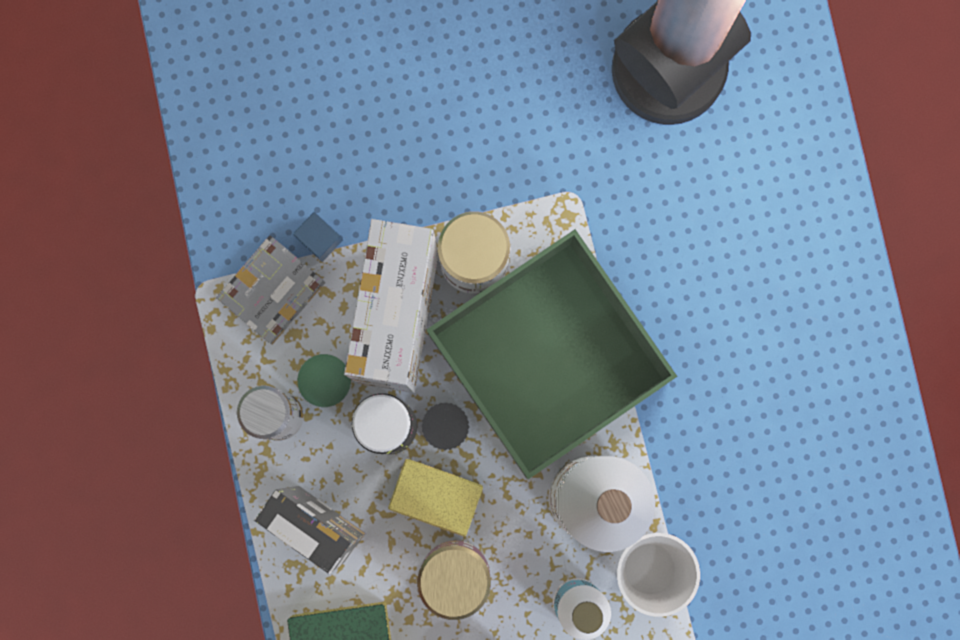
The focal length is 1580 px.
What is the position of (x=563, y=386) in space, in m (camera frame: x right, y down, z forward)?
(0.090, 0.072, 1.700)

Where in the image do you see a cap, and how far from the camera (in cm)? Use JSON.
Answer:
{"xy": [445, 426], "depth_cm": 167.8}

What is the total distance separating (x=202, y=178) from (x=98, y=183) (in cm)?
100.3

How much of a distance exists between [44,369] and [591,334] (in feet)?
4.135

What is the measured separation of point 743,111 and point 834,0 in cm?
106.2

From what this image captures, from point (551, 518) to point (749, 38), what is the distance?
543 mm

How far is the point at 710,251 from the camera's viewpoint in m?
1.717

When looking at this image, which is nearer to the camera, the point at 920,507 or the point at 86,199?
the point at 920,507

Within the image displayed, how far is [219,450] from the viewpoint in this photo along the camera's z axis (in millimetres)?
2625

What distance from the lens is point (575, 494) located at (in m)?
1.440

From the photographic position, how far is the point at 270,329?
168.4 centimetres

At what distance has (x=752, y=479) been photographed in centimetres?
169.6

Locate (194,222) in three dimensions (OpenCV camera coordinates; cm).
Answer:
(-31.1, -10.6, 171.9)

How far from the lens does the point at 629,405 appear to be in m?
1.622

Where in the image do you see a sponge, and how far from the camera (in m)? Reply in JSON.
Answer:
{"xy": [435, 497], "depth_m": 1.659}

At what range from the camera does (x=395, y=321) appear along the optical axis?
59.58 inches

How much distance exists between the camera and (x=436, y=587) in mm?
1575

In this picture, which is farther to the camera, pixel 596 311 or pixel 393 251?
pixel 596 311

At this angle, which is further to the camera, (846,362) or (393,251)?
(846,362)
